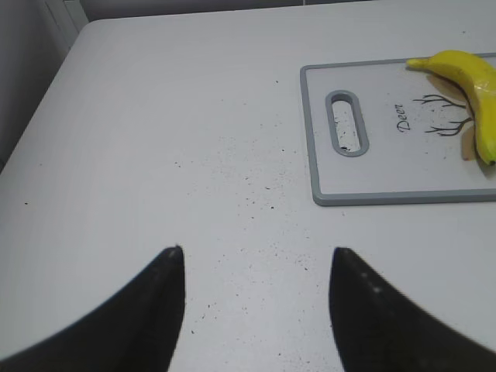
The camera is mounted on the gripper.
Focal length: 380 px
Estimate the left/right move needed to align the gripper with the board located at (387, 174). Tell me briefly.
Best guess: 5.5 in right.
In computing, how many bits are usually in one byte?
Eight bits
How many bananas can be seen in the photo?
One banana
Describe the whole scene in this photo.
A camera looks down at a pale, lightly speckled surface that is mostly empty. Near the upper right lies a white cutting board with a grey rim, a handle slot and dark branch-like markings, with a yellow banana on its right side. Two dark, blurry gripper fingers poke in from the bottom edge.
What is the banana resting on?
The banana is resting on a white cutting board with a grey border.
